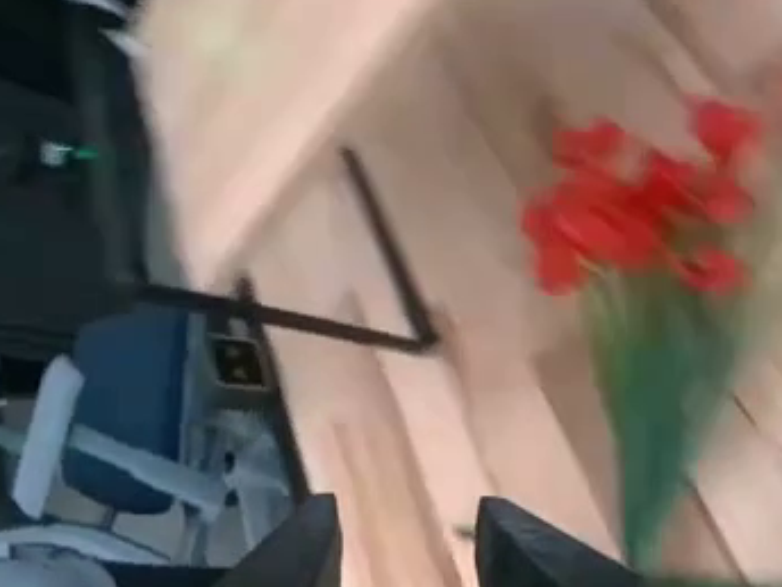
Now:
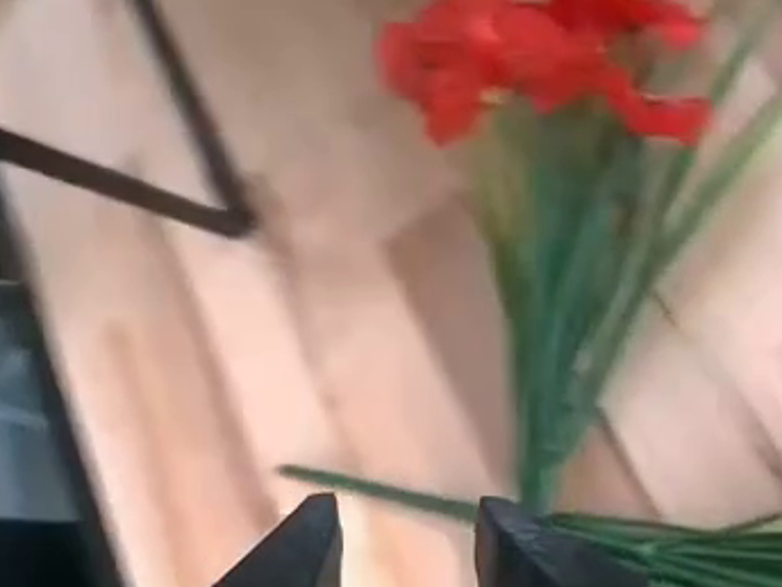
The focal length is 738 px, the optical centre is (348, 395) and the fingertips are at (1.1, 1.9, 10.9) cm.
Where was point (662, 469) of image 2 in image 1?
[748, 544]
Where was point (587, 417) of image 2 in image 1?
[685, 496]
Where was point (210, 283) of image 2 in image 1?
[405, 388]
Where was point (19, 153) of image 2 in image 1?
[281, 319]
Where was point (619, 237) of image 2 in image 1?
[698, 351]
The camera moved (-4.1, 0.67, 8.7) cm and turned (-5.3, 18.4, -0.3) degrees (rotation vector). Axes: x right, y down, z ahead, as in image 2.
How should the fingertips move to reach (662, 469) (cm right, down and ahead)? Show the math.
Same point in image 1: (748, 544)
Lens distortion: small
With the camera's turn undone = (748, 544) rotated by (5.3, -18.4, 0.3) degrees = (475, 463)
Shift in x = 475 - 662 = -187 px
Pixels from centre = 475 - 348 = 127 px
Depth = (focal length * move right - pixels from centre * move ahead) / shift = (738 * (-4.1) - 127 * 8.7) / (-187) = (-3025.8 - 1104.9) / (-187) = -4130.7 / (-187) = 22.1 cm
Right of the camera = (x - centre x) * depth / focal length = (662 - 348) * 22.1 / 738 = 9.4 cm
Down from the camera = (y - centre y) * depth / focal length = (469 - 395) * 22.1 / 738 = 2.2 cm
From the fingertips = (right, down, depth) - fingertips = (9.4, 2.2, 22.1) - (1.1, 1.9, 10.9) = (8.3, 0.3, 11.2) cm
Between the fingers? no
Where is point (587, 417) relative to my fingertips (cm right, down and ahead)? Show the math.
Same point in image 1: (685, 496)
Lens distortion: small
With the camera's turn undone = (685, 496) rotated by (5.3, -18.4, 0.3) degrees = (426, 422)
Shift in x = 426 - 587 = -161 px
Pixels from centre = 426 - 348 = 78 px
Depth = (focal length * move right - pixels from centre * move ahead) / shift = (738 * (-4.1) - 78 * 8.7) / (-161) = (-3025.8 - 678.6) / (-161) = -3704.4 / (-161) = 23.0 cm
Right of the camera = (x - centre x) * depth / focal length = (587 - 348) * 23.0 / 738 = 7.4 cm
Down from the camera = (y - centre y) * depth / focal length = (417 - 395) * 23.0 / 738 = 0.7 cm
From the fingertips = (right, down, depth) - fingertips = (7.4, 0.7, 23.0) - (1.1, 1.9, 10.9) = (6.3, -1.2, 12.1) cm
Between the fingers? no
